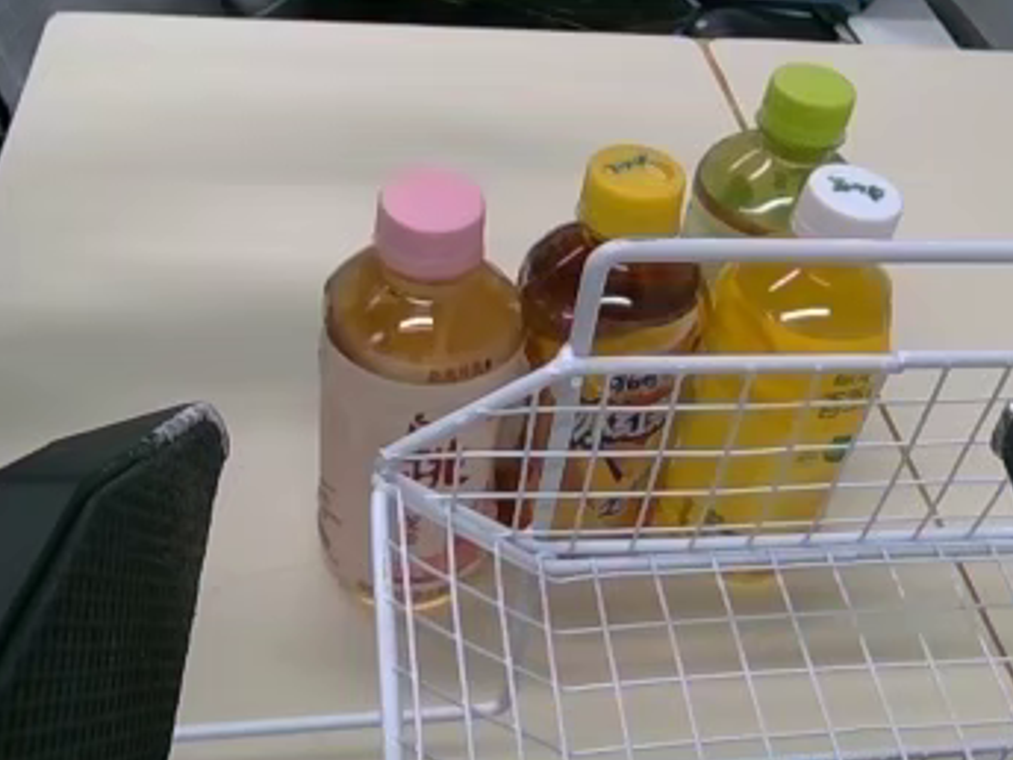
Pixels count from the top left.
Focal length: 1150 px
Q1. Any idea how wide the pink cap seen at <431, 216> is? In inches, please.
A1. Approximately 1.2 inches.

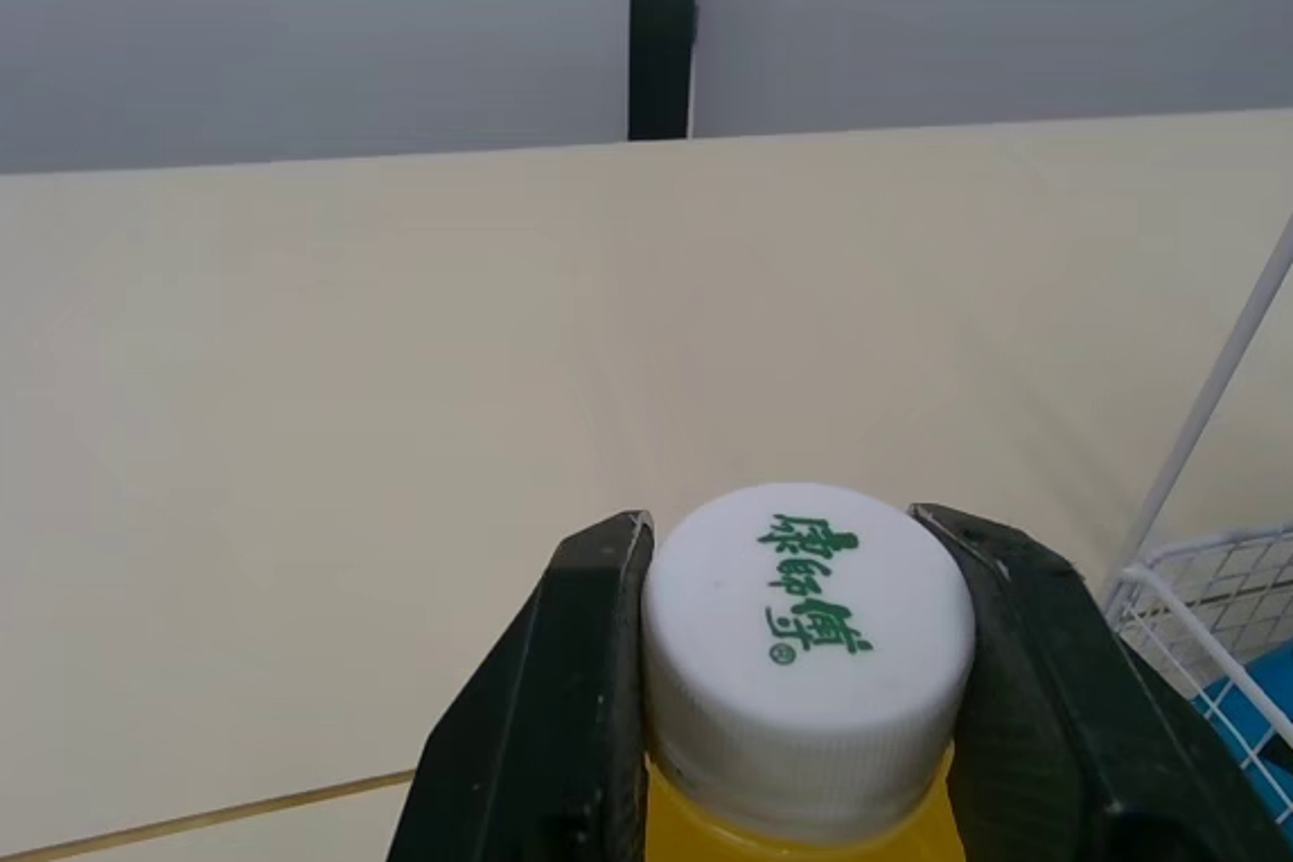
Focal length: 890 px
Q2. Any idea how wide the white cap is? In inches, please.
A2. Approximately 1.1 inches.

